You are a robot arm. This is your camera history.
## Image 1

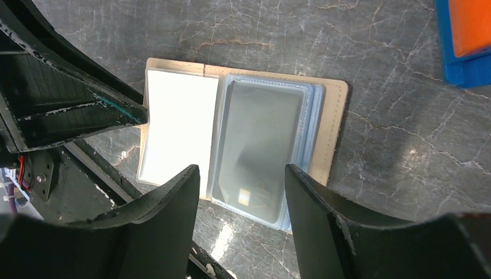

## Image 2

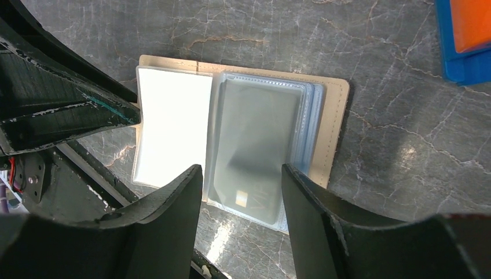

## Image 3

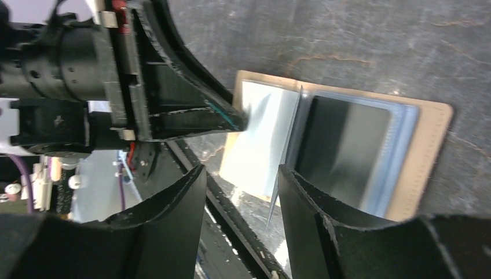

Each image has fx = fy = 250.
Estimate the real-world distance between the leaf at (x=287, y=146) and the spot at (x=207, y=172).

124 mm

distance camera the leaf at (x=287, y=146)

196 mm

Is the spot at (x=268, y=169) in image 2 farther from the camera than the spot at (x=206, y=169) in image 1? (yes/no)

No

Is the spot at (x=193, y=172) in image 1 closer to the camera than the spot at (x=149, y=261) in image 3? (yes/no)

No

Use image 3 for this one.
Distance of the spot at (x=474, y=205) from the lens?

127 mm

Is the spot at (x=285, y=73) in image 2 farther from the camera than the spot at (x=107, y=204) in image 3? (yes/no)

No

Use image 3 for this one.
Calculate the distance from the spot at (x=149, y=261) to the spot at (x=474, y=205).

157 mm

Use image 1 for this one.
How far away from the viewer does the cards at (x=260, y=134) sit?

161 mm

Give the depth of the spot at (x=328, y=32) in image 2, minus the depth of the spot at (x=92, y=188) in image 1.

-140 mm

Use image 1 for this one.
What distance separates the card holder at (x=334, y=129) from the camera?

149 mm

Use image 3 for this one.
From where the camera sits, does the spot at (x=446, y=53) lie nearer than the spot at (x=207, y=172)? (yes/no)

Yes

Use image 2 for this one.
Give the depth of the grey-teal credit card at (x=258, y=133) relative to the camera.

157 mm

